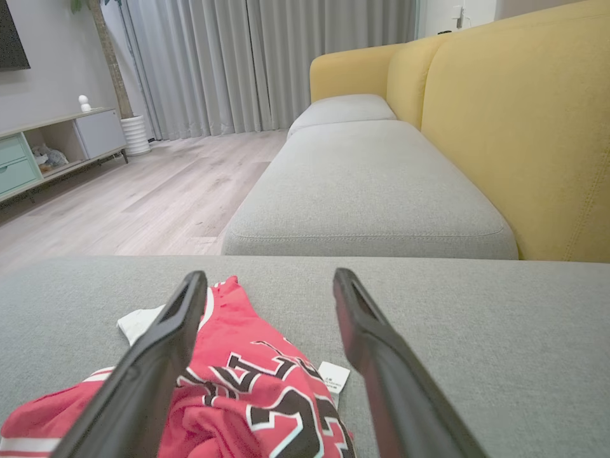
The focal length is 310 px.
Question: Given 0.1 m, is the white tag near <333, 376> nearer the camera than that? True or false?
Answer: false

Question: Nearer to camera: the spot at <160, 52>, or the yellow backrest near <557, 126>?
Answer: the yellow backrest near <557, 126>

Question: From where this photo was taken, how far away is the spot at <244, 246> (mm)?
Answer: 620 mm

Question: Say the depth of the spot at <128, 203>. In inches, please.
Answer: 72.4 in

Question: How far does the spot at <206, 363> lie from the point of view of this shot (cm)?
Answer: 22.4 cm

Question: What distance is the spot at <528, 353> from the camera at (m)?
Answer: 0.280 m

